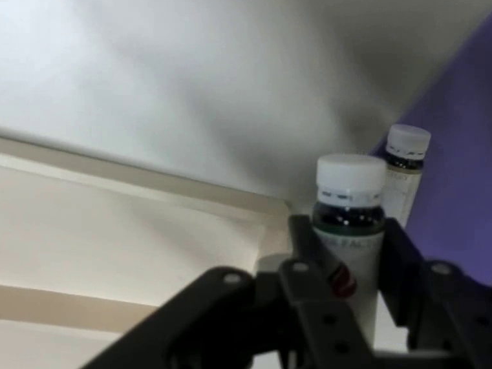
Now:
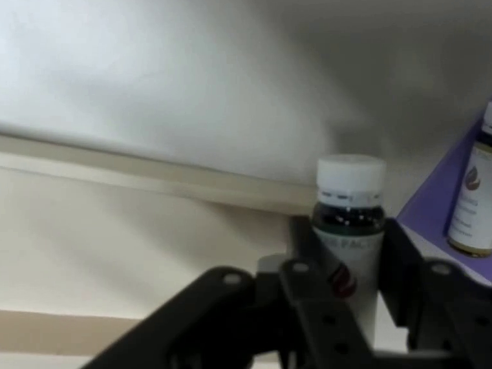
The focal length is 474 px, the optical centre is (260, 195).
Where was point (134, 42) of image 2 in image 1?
[76, 56]
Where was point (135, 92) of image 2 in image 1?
[76, 97]
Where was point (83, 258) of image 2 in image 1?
[28, 236]
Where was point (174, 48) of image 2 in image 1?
[111, 62]
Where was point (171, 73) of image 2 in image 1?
[107, 83]
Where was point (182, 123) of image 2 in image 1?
[118, 126]
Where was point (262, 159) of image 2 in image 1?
[189, 162]
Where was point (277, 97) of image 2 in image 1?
[202, 109]
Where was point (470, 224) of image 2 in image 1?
hidden
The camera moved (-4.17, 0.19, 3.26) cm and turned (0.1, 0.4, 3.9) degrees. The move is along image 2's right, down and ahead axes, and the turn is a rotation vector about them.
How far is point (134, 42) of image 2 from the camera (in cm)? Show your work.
Same point in image 1: (76, 56)
Lens distortion: small
With the camera's turn undone = (76, 56) rotated by (-0.1, -0.4, -3.9) degrees = (63, 69)
Disparity in x = 63 - 134 = -71 px
Pixels from centre = 63 - 260 = -197 px
Depth = (focal length * move right - pixels from centre * move ahead) / disparity = (474 * (-4.17) - (-197) * 3.26) / (-71) = (-1976.58 - (-642.22)) / (-71) = -1334.36 / (-71) = 18.8 cm
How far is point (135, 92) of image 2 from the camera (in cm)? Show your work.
Same point in image 1: (76, 97)
Lens distortion: small
With the camera's turn undone = (76, 97) rotated by (-0.1, -0.4, -3.9) degrees = (66, 110)
Disparity in x = 66 - 135 = -69 px
Pixels from centre = 66 - 260 = -194 px
Depth = (focal length * move right - pixels from centre * move ahead) / disparity = (474 * (-4.17) - (-194) * 3.26) / (-69) = (-1976.58 - (-632.44)) / (-69) = -1344.14 / (-69) = 19.5 cm
